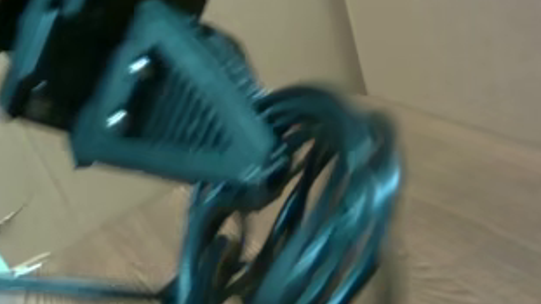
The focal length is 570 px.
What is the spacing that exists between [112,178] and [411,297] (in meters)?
0.586

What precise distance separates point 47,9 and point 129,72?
3.9 cm

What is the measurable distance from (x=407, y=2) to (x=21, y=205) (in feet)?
2.384

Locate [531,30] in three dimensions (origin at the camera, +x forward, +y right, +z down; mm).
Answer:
(750, 312, -146)

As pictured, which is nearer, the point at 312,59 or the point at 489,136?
the point at 489,136

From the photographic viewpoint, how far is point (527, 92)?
31.46 inches

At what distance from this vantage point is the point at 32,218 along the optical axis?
3.185 ft

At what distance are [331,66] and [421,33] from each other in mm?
264

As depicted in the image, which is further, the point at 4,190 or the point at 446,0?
the point at 4,190

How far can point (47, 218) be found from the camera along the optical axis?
38.67 inches

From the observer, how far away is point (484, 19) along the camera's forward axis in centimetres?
80.4

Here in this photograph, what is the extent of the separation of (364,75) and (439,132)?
24.2cm

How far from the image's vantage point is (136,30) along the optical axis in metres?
0.204

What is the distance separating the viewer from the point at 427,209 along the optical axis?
2.561 ft

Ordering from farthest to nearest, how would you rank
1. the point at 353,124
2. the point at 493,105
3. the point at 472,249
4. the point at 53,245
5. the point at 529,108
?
1. the point at 53,245
2. the point at 493,105
3. the point at 529,108
4. the point at 472,249
5. the point at 353,124

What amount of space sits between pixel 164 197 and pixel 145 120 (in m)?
0.869

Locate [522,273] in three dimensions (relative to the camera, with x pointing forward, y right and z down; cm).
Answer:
(63.5, 26.3, 13.0)

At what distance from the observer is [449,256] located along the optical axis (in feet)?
2.255

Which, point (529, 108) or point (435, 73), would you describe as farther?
point (435, 73)

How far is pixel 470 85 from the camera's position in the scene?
0.887m

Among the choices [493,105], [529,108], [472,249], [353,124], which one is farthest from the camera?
[493,105]

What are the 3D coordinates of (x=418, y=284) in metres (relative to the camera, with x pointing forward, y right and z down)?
(0.665, 0.164, 0.151)

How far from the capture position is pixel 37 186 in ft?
3.150
